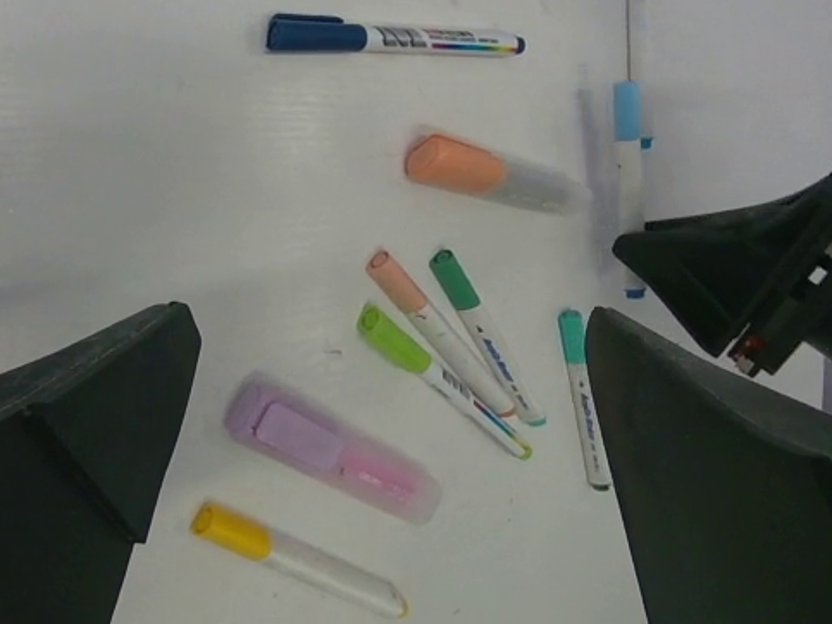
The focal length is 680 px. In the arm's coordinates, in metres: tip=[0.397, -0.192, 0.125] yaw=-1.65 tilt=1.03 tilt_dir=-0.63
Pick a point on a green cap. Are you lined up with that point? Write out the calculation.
Green cap: at (376, 328)
Spot straight below the gripper: (183, 270)
Gap right in the picture: about 0.081 m
Gap up in the picture: about -0.030 m
Picture right, in the arm's axes = (cos(yaw), sin(yaw)) = (cos(-1.65), sin(-1.65)) = (-0.079, -0.997)
Picture up, in the arm's axes = (-sin(yaw), cos(yaw)) = (0.997, -0.079)
Move = gap right * picture right + gap up * picture up = 0.081 * (-0.079, -0.997) + (-0.030) * (0.997, -0.079) = (-0.036, -0.078) m
Goal = tip + move = (0.397, -0.192) + (-0.036, -0.078) = (0.361, -0.270) m
Distance to move = sqrt((-0.036)^2 + (-0.078)^2) = 0.086 m
Lined up (within 0.02 m)? 0.086 >= 0.02, so no
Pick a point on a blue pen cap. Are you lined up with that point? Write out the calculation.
Blue pen cap: at (291, 31)
Spot straight below the gripper: (183, 270)
Gap right in the picture: about 0.039 m
Gap up in the picture: about 0.086 m
Picture right, in the arm's axes = (cos(yaw), sin(yaw)) = (cos(-1.65), sin(-1.65)) = (-0.079, -0.997)
Picture up, in the arm's axes = (-sin(yaw), cos(yaw)) = (0.997, -0.079)
Move = gap right * picture right + gap up * picture up = 0.039 * (-0.079, -0.997) + 0.086 * (0.997, -0.079) = (0.083, -0.046) m
Goal = tip + move = (0.397, -0.192) + (0.083, -0.046) = (0.480, -0.238) m
Distance to move = sqrt(0.083^2 + (-0.046)^2) = 0.095 m
Lined up (within 0.02 m)? 0.095 >= 0.02, so no
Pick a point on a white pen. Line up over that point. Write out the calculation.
White pen: at (571, 324)
Spot straight below the gripper: (183, 270)
Gap right in the picture: about 0.222 m
Gap up in the picture: about -0.047 m
Picture right, in the arm's axes = (cos(yaw), sin(yaw)) = (cos(-1.65), sin(-1.65)) = (-0.079, -0.997)
Picture up, in the arm's axes = (-sin(yaw), cos(yaw)) = (0.997, -0.079)
Move = gap right * picture right + gap up * picture up = 0.222 * (-0.079, -0.997) + (-0.047) * (0.997, -0.079) = (-0.064, -0.218) m
Goal = tip + move = (0.397, -0.192) + (-0.064, -0.218) = (0.333, -0.410) m
Distance to move = sqrt((-0.064)^2 + (-0.218)^2) = 0.227 m
Lined up before the move (within 0.02 m)? 0.227 >= 0.02, so no
